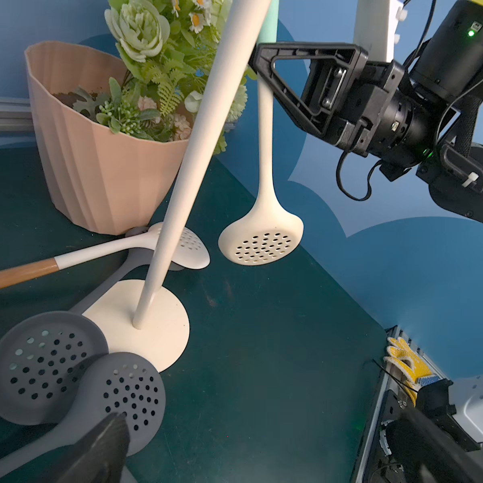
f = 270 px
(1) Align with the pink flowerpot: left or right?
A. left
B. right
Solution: A. left
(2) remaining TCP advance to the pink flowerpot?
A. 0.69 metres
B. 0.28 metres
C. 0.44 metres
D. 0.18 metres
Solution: B. 0.28 metres
